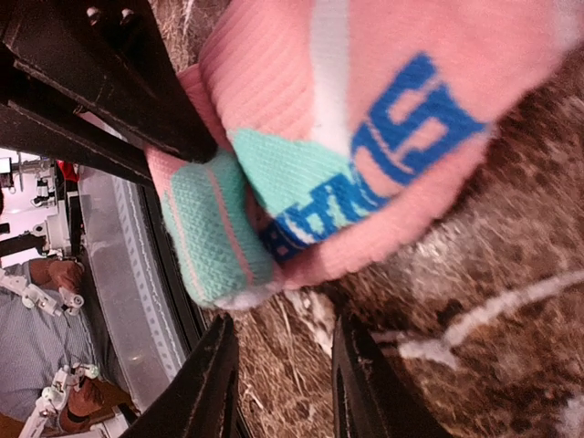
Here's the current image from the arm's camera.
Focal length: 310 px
the person seen at x=27, y=365 distance to camera = 669 millimetres
farther target (the spot at pixel x=494, y=356, the spot at pixel x=262, y=315) = the spot at pixel x=262, y=315
closer: the spot at pixel x=124, y=264 or the spot at pixel x=249, y=125 = the spot at pixel x=249, y=125
the spot at pixel x=196, y=152 distance from viewpoint = 90 millimetres
